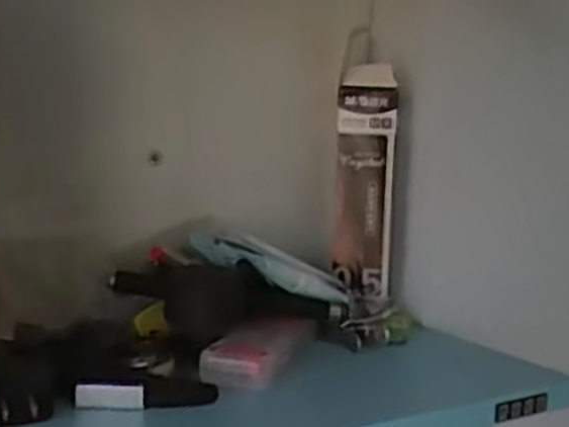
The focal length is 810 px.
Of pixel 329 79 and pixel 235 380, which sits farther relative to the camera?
pixel 329 79

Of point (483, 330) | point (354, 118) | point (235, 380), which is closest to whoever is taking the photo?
point (235, 380)

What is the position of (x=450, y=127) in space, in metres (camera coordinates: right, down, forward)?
(0.146, -0.075, 0.710)

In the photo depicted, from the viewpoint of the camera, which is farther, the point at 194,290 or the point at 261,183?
the point at 261,183

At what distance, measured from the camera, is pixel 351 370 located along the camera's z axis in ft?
1.960

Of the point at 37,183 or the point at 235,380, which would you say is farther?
the point at 37,183

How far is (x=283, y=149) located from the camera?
66.6 centimetres

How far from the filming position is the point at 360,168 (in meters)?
0.622

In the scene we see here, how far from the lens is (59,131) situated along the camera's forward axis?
1.841 ft

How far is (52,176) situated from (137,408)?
0.203 m

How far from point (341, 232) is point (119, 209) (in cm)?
17.1

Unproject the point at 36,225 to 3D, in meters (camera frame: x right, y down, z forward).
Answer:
(-0.168, 0.008, 0.557)

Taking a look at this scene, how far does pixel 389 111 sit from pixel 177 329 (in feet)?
0.784

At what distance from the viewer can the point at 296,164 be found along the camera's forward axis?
2.193ft

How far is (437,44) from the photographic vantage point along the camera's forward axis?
0.700m

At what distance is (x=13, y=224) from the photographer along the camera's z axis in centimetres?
55.2

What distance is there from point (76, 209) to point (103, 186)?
0.96 inches

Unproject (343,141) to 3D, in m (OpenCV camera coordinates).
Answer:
(0.045, -0.056, 0.622)

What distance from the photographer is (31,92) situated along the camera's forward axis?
55.4 cm

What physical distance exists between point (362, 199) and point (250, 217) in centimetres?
10.5

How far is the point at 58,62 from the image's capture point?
0.555 metres

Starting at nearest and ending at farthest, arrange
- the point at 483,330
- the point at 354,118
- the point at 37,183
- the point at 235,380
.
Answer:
the point at 235,380, the point at 37,183, the point at 354,118, the point at 483,330

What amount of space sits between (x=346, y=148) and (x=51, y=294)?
0.804ft
